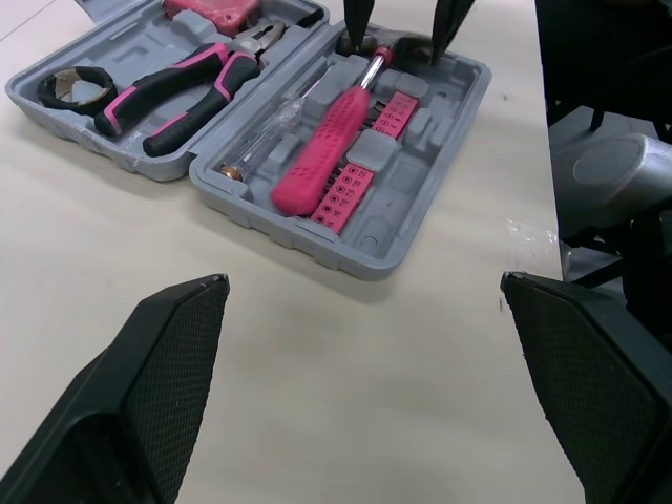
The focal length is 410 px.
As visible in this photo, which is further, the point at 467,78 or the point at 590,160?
the point at 590,160

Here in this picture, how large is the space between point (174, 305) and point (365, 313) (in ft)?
0.43

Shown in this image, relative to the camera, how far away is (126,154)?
212mm

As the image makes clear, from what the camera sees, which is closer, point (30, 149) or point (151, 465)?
point (151, 465)

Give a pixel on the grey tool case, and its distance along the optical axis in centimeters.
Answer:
(316, 234), 19.2 centimeters

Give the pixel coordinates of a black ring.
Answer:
(72, 86)

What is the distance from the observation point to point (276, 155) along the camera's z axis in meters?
0.23

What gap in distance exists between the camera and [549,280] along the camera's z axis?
3.54 inches

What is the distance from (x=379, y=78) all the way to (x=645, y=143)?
0.26 m

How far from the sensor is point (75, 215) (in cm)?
21.1

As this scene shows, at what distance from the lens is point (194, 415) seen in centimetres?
8.0

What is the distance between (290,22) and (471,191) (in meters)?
0.20

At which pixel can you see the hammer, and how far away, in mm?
[327, 147], 227 mm

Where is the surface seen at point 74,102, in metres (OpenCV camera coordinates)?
(-0.151, -0.085, 0.237)

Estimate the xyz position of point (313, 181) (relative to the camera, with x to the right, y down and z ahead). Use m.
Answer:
(-0.012, -0.035, 0.212)

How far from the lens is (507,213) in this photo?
0.794ft

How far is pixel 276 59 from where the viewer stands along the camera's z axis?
0.28 m

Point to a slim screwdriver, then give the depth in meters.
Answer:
[268,130], 0.238 meters

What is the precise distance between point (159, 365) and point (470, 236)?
0.20m

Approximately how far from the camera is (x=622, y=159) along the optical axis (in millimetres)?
370

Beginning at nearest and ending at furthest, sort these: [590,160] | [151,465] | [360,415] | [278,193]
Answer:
1. [151,465]
2. [360,415]
3. [278,193]
4. [590,160]
